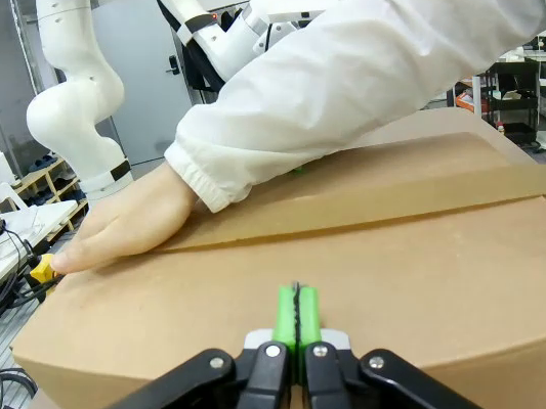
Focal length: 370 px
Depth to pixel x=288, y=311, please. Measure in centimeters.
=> 13.7
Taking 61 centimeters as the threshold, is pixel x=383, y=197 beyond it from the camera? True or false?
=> False
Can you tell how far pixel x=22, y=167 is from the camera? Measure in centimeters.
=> 281.0
